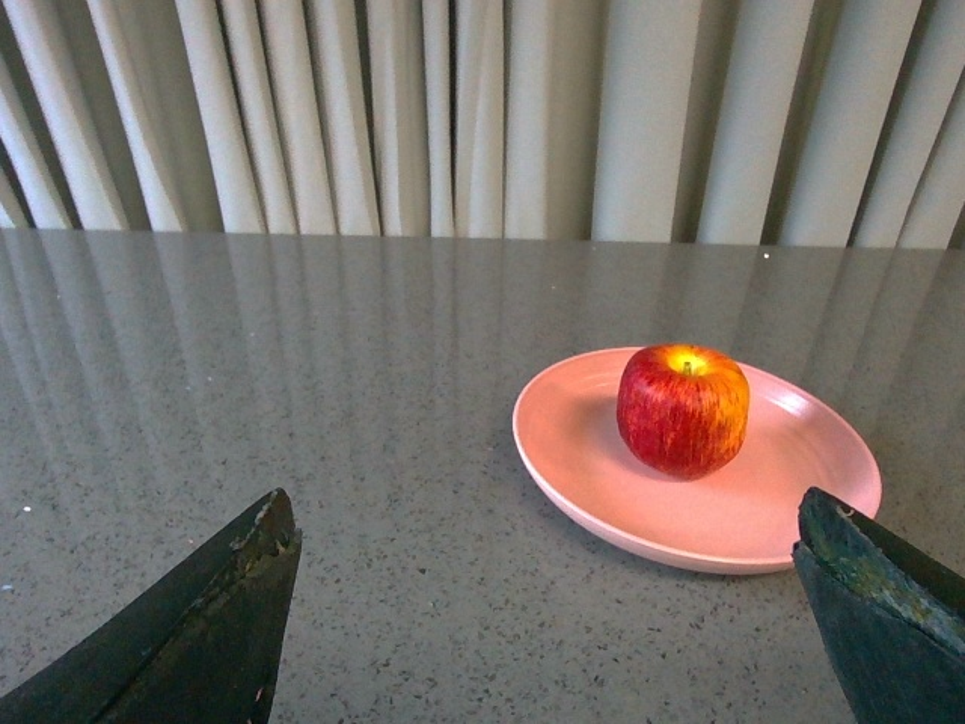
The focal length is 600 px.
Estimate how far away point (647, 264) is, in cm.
67.3
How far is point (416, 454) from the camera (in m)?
0.360
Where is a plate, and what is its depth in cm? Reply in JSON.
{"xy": [754, 515], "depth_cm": 31.4}
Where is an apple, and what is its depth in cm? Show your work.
Position in the image: (682, 409)
Opposite edges: (674, 476), (690, 345)
Size in pixels = sqrt((690 - 674)^2 + (476 - 345)^2) = 132 px
True size: about 7.2 cm
Depth = focal length * true size / size in pixels = 600 * 7.2 / 132 = 32.7 cm
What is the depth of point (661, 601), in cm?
26.9
